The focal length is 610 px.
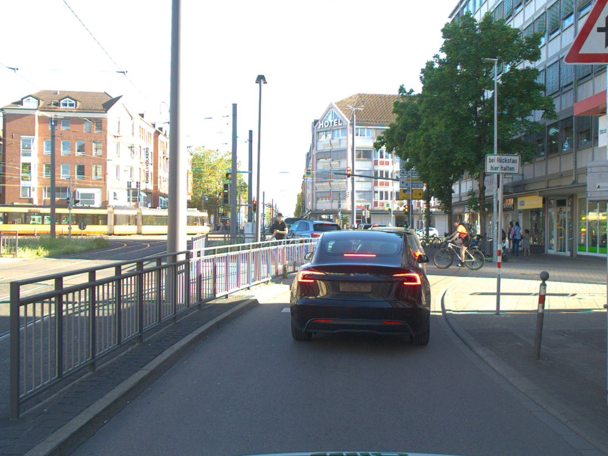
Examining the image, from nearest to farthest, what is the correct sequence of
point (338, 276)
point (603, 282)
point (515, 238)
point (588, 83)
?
point (338, 276), point (603, 282), point (588, 83), point (515, 238)

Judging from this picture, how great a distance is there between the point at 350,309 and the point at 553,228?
28.3m

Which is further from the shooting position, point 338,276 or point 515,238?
point 515,238

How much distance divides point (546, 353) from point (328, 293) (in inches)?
105

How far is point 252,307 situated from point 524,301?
554cm

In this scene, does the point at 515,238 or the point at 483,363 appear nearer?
the point at 483,363

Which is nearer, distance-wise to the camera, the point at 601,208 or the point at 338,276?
the point at 338,276

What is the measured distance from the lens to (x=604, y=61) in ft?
16.8

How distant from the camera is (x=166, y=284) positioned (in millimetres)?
8148

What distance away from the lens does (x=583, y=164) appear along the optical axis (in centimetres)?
2929

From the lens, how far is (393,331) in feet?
24.0

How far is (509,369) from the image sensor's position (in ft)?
21.4

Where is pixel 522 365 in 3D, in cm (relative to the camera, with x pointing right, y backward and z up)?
(237, -660, -142)

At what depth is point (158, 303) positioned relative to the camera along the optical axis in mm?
7907

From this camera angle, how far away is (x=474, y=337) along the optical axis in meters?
8.27

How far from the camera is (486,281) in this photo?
16625mm

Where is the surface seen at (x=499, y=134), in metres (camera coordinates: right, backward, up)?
(8.88, -27.60, 4.07)

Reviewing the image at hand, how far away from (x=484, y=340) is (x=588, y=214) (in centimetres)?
2359

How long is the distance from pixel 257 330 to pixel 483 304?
4.97m

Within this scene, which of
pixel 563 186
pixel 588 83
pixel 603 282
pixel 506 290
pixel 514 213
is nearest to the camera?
pixel 506 290

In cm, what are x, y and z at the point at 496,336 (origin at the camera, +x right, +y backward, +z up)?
(264, -836, -142)

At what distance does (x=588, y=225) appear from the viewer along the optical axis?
28.7 meters

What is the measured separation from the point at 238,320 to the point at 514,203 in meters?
32.8
